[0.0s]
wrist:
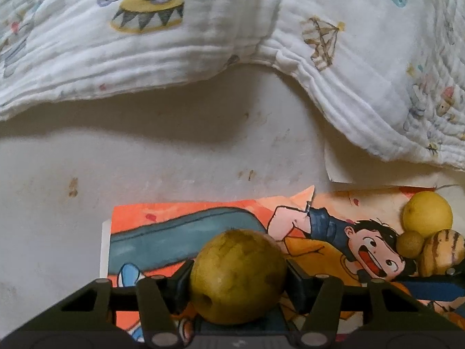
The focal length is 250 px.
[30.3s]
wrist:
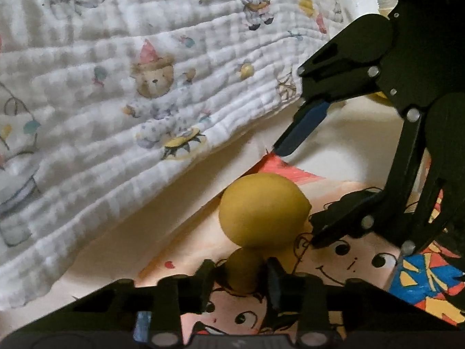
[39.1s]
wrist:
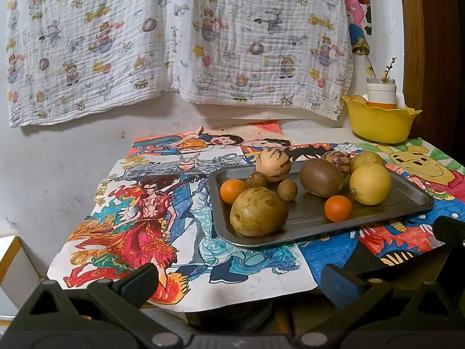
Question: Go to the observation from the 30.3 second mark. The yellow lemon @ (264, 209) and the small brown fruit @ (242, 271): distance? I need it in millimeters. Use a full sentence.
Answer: The vector from the yellow lemon @ (264, 209) to the small brown fruit @ (242, 271) has a length of 40 millimeters.

